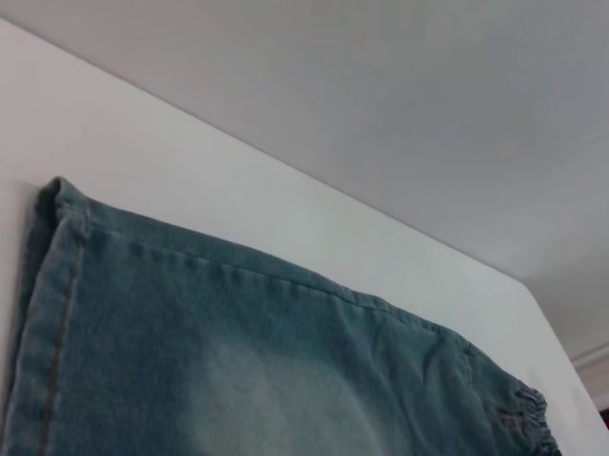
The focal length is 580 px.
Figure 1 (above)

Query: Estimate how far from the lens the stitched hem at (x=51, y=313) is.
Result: Depth: 23.5 cm.
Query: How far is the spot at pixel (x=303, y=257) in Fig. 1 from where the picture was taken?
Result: About 41.8 cm from the camera.
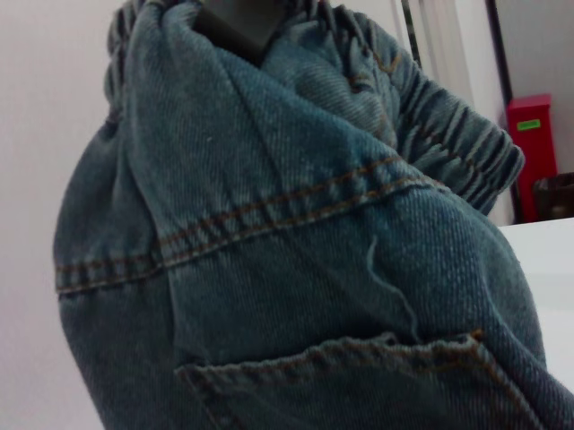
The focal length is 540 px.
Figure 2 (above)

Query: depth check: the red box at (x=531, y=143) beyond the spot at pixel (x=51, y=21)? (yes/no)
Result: Yes.
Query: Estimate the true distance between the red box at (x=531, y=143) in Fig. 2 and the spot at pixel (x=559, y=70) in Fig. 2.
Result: Somewhere around 31.4 cm.
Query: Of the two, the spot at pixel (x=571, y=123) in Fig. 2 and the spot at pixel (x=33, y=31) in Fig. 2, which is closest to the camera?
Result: The spot at pixel (x=33, y=31) in Fig. 2 is nearer the lens.
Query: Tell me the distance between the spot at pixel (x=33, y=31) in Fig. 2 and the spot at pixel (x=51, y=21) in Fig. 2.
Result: Around 2.1 cm, point to point.
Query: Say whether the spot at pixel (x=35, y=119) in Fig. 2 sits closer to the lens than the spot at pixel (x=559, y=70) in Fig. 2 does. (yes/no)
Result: Yes.
